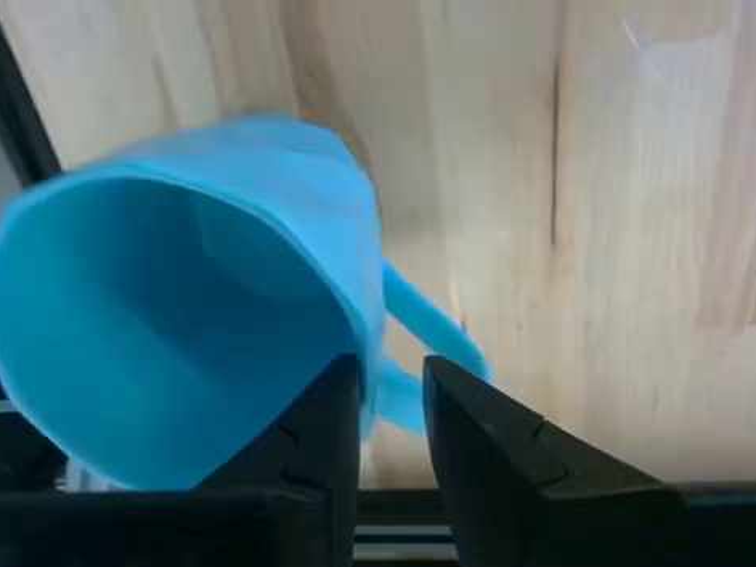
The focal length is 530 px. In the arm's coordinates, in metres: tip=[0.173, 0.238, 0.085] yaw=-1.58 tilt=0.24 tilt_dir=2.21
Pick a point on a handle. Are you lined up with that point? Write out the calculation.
Handle: pixel (426, 322)
Where the gripper would land: (433, 215)
Offset right in the picture: about 0.002 m
Offset up in the picture: about -0.019 m
Picture right, in the arm's axes = (cos(yaw), sin(yaw)) = (cos(-1.58), sin(-1.58)) = (-0.009, -1.000)
Picture up, in the arm's axes = (-sin(yaw), cos(yaw)) = (1.000, -0.009)
Move = offset right * picture right + offset up * picture up = 0.002 * (-0.009, -1.000) + (-0.019) * (1.000, -0.009) = (-0.019, -0.002) m
Target = tip + move = (0.173, 0.238) + (-0.019, -0.002) = (0.154, 0.236) m
Length of the move = sqrt((-0.019)^2 + (-0.002)^2) = 0.019 m
Lined up (within 0.02 m)? 0.019 < 0.02, so yes
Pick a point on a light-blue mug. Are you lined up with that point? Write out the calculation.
Light-blue mug: pixel (188, 305)
Where the gripper would land: (433, 215)
Offset right in the picture: about -0.073 m
Offset up in the picture: about -0.018 m
Picture right, in the arm's axes = (cos(yaw), sin(yaw)) = (cos(-1.58), sin(-1.58)) = (-0.009, -1.000)
Picture up, in the arm's axes = (-sin(yaw), cos(yaw)) = (1.000, -0.009)
Move = offset right * picture right + offset up * picture up = -0.073 * (-0.009, -1.000) + (-0.018) * (1.000, -0.009) = (-0.017, 0.073) m
Target = tip + move = (0.173, 0.238) + (-0.017, 0.073) = (0.156, 0.311) m
Length of the move = sqrt((-0.017)^2 + 0.073^2) = 0.075 m
Lined up (within 0.02 m)? 0.075 >= 0.02, so no
